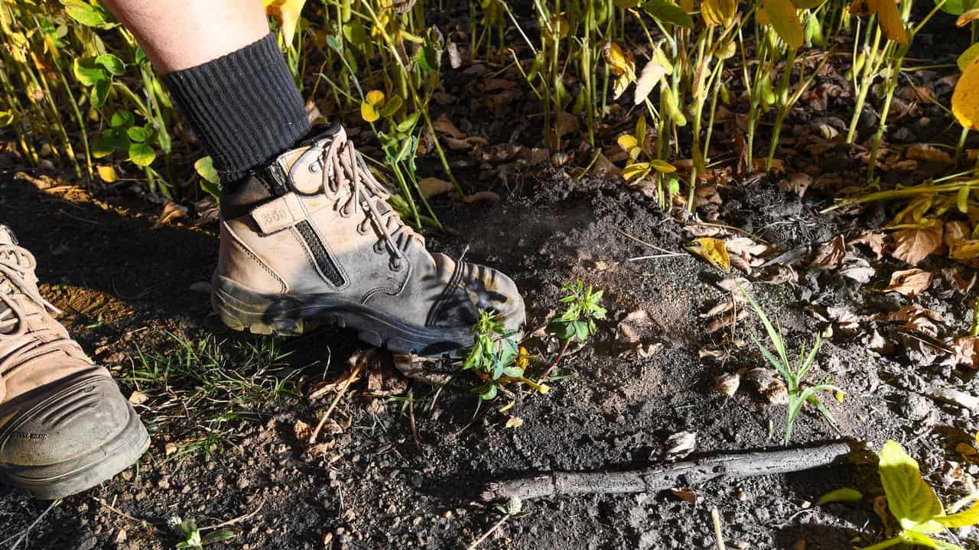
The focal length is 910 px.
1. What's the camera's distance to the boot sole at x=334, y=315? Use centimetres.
90.9 centimeters
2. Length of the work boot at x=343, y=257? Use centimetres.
31.4 centimeters
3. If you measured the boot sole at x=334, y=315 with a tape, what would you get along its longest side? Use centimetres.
31.2 centimeters
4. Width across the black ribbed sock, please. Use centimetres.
10.6 centimeters
